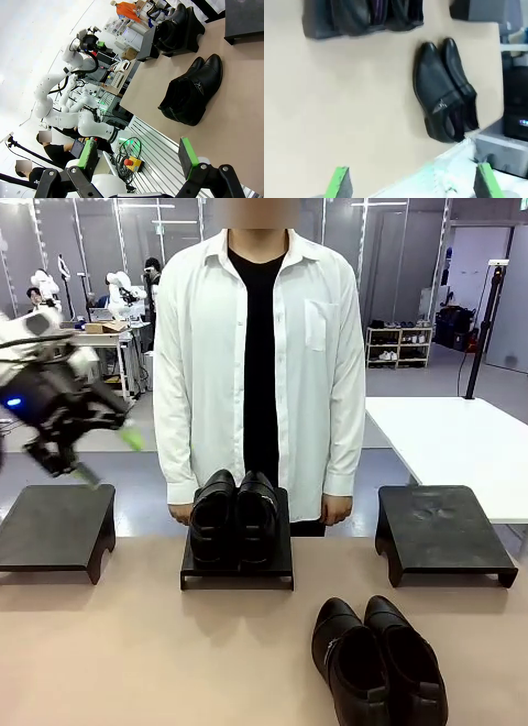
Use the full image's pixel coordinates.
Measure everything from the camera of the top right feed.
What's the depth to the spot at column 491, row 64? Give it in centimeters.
about 77.5 centimeters

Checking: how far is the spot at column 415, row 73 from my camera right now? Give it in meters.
about 0.561 meters

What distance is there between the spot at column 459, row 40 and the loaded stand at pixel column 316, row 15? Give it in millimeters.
about 456 millimeters

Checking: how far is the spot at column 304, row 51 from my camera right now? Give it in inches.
about 15.7 inches

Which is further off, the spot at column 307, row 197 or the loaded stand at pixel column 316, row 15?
the spot at column 307, row 197

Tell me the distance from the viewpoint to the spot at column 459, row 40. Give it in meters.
about 0.654 meters

